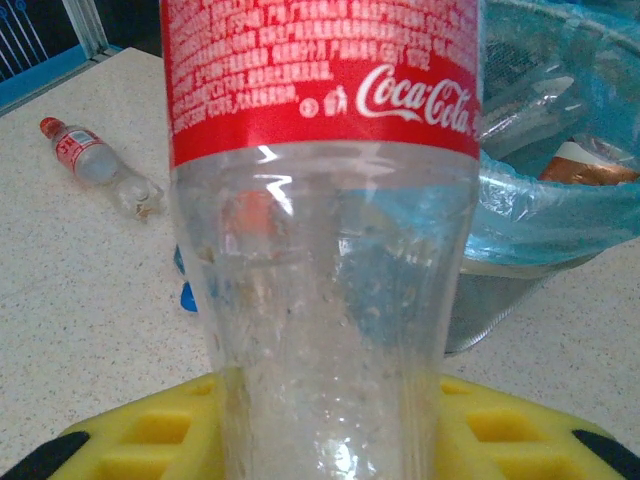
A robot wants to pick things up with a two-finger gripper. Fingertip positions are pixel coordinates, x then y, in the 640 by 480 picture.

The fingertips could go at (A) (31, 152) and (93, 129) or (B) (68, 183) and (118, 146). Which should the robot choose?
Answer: B

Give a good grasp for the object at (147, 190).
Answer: [[66, 178], [117, 150]]

